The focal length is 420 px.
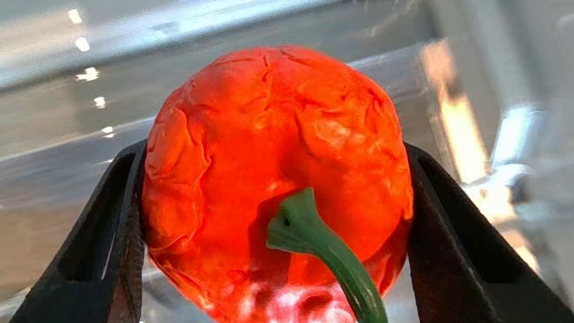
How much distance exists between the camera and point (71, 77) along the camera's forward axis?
36.8 centimetres

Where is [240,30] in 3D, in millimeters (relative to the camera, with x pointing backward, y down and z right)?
(-393, -122, -44)

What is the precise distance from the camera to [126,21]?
0.34 meters

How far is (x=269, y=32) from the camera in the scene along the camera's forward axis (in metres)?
0.40

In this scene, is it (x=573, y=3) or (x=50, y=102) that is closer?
(x=573, y=3)

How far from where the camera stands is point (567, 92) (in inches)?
11.33

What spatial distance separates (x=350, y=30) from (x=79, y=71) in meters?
0.25

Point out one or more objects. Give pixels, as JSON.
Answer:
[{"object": "wrinkled red-orange pepper", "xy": [276, 193]}]

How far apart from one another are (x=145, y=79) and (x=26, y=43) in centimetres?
10.1

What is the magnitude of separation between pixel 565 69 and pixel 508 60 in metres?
0.04

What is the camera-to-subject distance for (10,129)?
1.168ft

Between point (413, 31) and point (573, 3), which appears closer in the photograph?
point (573, 3)

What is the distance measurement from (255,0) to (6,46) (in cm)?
20.9

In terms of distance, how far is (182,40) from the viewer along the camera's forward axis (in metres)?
0.38

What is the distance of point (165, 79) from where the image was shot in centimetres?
38.0

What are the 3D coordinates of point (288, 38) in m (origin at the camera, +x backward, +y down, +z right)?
(-0.397, -0.114, 0.000)

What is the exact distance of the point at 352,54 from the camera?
1.328ft
